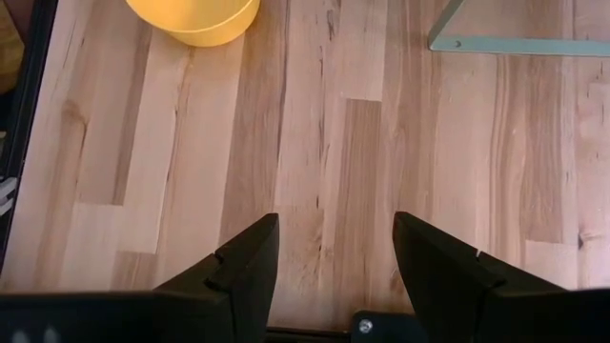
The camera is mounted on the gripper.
**What would it take, sideways and vertically, for the arm to point at the yellow bowl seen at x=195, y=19, in meters?**
0.118 to the left, then 0.089 up

**Depth to the yellow bowl, please. Answer in meters.**
0.288

